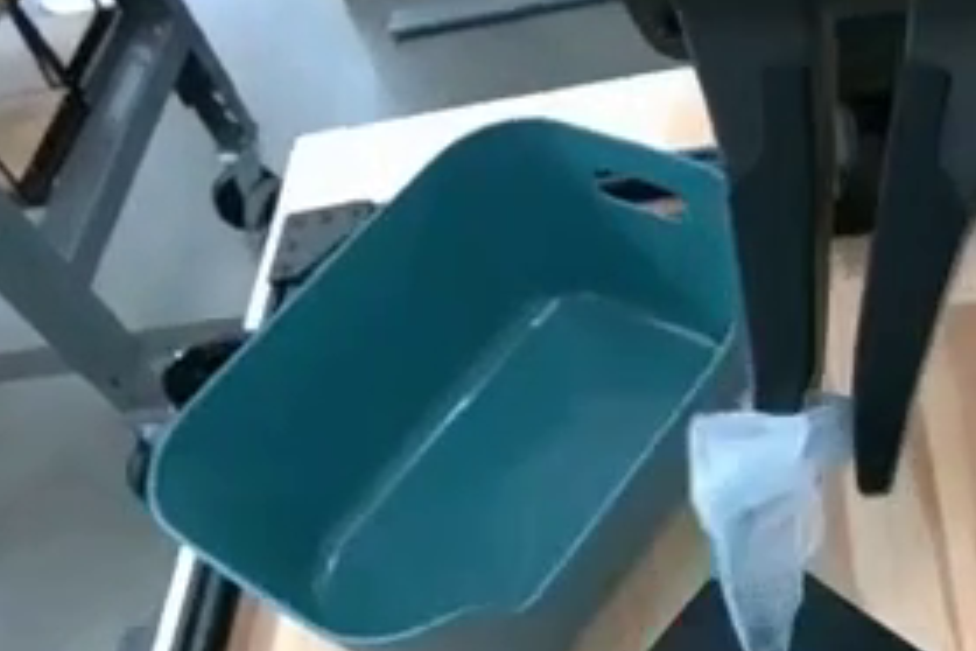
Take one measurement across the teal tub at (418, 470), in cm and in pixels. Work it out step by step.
Real size ~ 29.7 cm
Edge pixels: (306, 624), (658, 154)
Apparent size = sqrt((658 - 306)**2 + (624 - 154)**2) = 587 px
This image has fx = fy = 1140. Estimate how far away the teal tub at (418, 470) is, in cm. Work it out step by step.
Distance = focal length * real size / apparent size = 1140 * 29.7 / 587 = 57.7 cm
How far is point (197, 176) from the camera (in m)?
2.272
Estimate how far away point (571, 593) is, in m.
0.495
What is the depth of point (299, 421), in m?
0.567
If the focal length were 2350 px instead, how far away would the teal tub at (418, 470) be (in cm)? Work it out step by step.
Distance = focal length * real size / apparent size = 2350 * 29.7 / 587 = 118.9 cm
